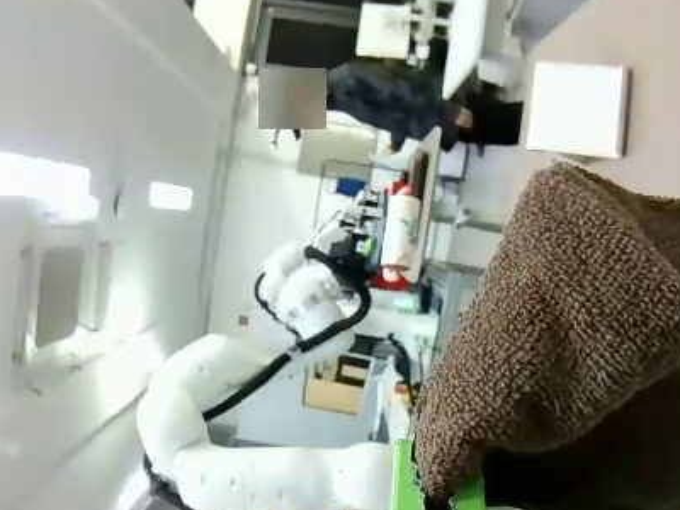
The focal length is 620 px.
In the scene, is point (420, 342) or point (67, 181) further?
point (67, 181)

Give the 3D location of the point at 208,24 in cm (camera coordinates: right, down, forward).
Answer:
(-133.0, -238.7, 600.8)

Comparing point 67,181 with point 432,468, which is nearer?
point 432,468

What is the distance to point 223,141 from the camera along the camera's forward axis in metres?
6.066

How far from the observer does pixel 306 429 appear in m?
5.670

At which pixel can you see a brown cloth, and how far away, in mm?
[645,364], 100 mm

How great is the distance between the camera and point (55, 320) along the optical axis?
9.808ft

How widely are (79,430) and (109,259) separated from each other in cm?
105.9

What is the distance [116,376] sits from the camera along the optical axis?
3.946m

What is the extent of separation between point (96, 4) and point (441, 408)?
11.086ft

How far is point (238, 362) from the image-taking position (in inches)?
41.85

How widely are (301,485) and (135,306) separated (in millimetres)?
3536

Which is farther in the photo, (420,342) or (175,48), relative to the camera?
(175,48)

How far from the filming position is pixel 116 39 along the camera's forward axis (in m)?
3.278

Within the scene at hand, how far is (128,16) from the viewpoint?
132.43 inches

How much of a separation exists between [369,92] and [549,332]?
2.477 meters

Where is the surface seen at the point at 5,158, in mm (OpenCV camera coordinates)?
(-1397, -424, 2335)

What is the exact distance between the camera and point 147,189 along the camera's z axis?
4.119 metres
